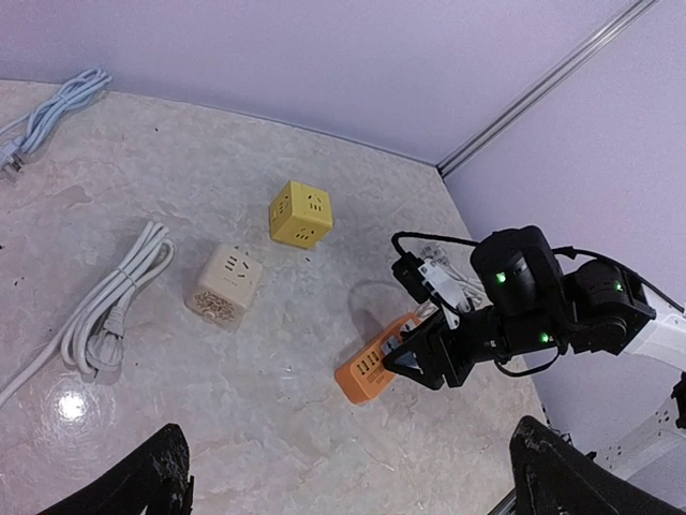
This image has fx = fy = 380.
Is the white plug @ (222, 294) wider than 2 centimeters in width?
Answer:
Yes.
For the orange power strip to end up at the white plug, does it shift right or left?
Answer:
left
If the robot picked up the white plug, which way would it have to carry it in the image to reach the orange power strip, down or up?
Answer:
down
